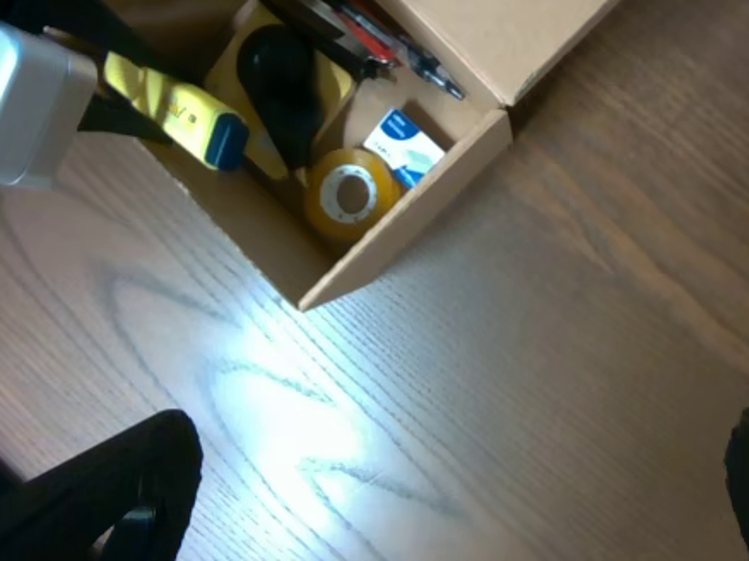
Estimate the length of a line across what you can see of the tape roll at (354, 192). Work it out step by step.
Actual span ≈ 5.7 cm
Edge pixels: (313, 224), (382, 159)
Span in pixels = √((382 − 313)² + (224 − 159)²) = 95 px
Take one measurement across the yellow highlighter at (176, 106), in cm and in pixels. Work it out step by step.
Actual span ≈ 2.3 cm
Edge pixels: (161, 127), (192, 86)
Span in pixels = √((192 − 161)² + (127 − 86)²) = 51 px
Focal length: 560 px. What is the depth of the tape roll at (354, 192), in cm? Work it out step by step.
Distance from the camera = focal length × actual span / span in pixels = 560 × 5.7 / 95 = 33.6 cm
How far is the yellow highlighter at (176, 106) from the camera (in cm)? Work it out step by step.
Distance from the camera = focal length × actual span / span in pixels = 560 × 2.3 / 51 = 25.3 cm
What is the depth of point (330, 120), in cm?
34.1
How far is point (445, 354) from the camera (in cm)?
35.3
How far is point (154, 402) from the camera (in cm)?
38.4
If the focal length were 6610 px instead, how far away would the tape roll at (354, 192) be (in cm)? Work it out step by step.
Distance from the camera = focal length × actual span / span in pixels = 6610 × 5.7 / 95 = 396.6 cm
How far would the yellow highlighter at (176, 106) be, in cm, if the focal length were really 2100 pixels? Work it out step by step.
Distance from the camera = focal length × actual span / span in pixels = 2100 × 2.3 / 51 = 94.7 cm
